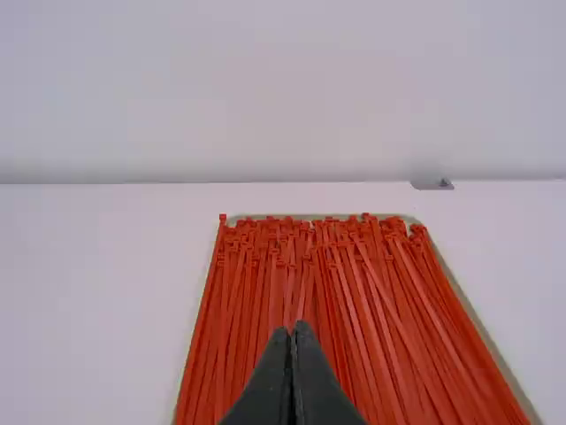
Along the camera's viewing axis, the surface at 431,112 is 54.2 centimeters out.
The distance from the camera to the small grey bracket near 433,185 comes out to 58.9 centimeters.
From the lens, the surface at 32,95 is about 49.9 centimeters away.
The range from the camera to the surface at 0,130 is 52.3 centimeters.
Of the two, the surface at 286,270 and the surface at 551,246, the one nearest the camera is the surface at 286,270.
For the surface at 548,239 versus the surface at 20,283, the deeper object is the surface at 548,239.
